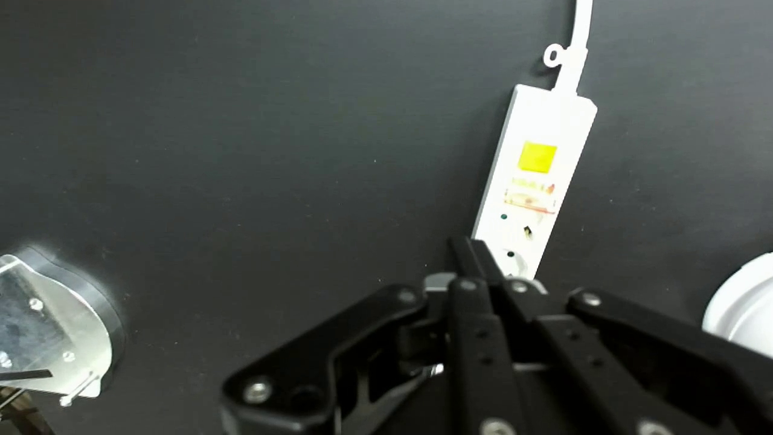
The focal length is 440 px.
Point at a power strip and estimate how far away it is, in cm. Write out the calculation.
Pixel: (549, 124)
Endpoints: (504, 120), (582, 150)
Apparent span = √((582 − 504)² + (150 − 120)²) = 84 px
True span ≈ 5.5 cm
Depth = focal length × true span / apparent span = 440 × 5.5 / 84 = 28.8 cm
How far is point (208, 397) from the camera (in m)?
0.514
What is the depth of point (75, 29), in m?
0.361
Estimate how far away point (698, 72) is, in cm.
29.0
